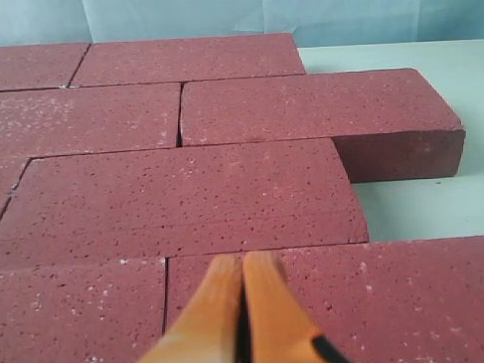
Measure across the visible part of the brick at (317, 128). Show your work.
True size ≈ 23.0 cm
Edge pixels: (182, 137), (459, 120)
Apparent size = √((459 − 182)² + (137 − 120)²) = 278 px
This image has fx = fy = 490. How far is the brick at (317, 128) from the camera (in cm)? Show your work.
Distance from the camera = focal length × true size / apparent size = 490 × 23.0 / 278 = 40.5 cm
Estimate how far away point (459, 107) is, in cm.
52.6
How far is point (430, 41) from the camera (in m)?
0.708
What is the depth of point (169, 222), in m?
0.319
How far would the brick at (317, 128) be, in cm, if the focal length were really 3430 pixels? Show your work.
Distance from the camera = focal length × true size / apparent size = 3430 × 23.0 / 278 = 283.8 cm
